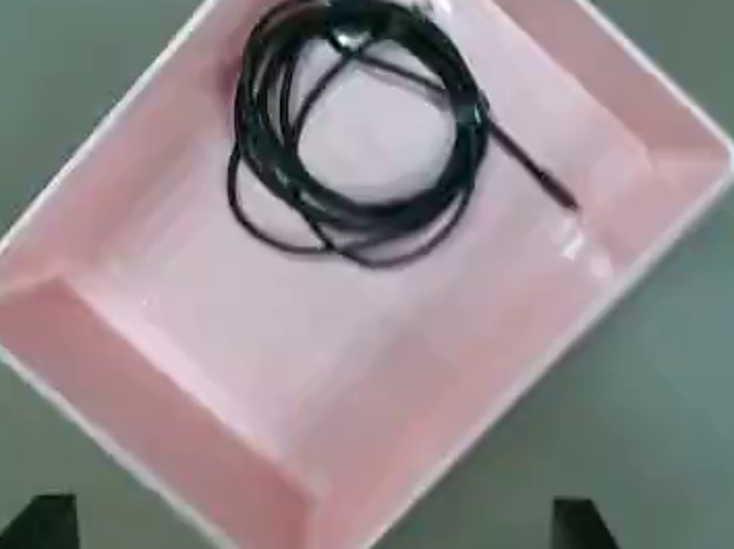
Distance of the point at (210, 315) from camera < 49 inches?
Yes

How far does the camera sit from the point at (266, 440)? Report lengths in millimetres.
About 513 millimetres

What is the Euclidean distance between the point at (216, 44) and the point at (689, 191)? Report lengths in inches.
About 10 inches

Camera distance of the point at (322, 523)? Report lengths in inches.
About 19 inches

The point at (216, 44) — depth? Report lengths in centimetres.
About 42 centimetres

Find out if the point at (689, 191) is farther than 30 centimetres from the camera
Yes

